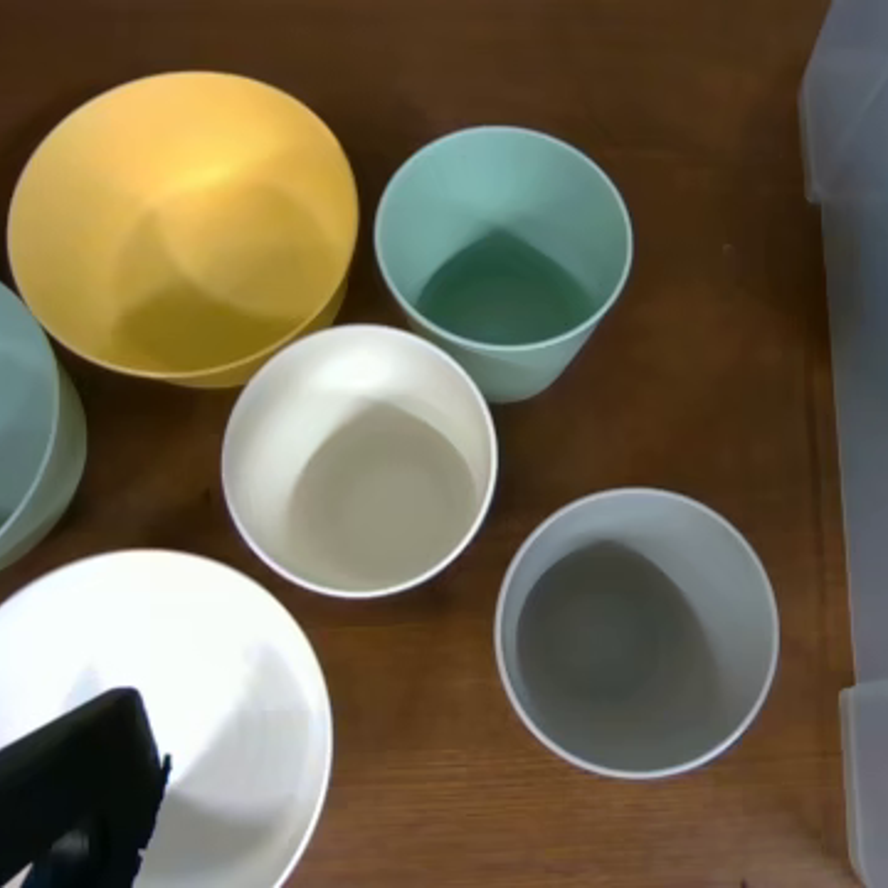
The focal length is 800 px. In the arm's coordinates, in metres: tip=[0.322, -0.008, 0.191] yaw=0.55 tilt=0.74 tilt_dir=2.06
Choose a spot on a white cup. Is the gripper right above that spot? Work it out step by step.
White cup: pixel (361, 432)
Where the gripper would land: (518, 704)
Error right in the image ≈ -0.058 m
Error up in the image ≈ 0.093 m
Image right, in the arm's axes = (cos(yaw), sin(yaw)) = (cos(0.55), sin(0.55)) = (0.853, 0.523)
Image up, in the arm's axes = (-sin(yaw), cos(yaw)) = (-0.523, 0.853)
Move = error right × image right + error up × image up = -0.058 × (0.853, 0.523) + 0.093 × (-0.523, 0.853) = (-0.098, 0.049) m
New position = tip + move = (0.322, -0.008) + (-0.098, 0.049) = (0.224, 0.041) m
Length of the move = √((-0.098)² + 0.049²) = 0.110 m
Lined up (within 0.02 m)? 0.110 ≥ 0.02, so no
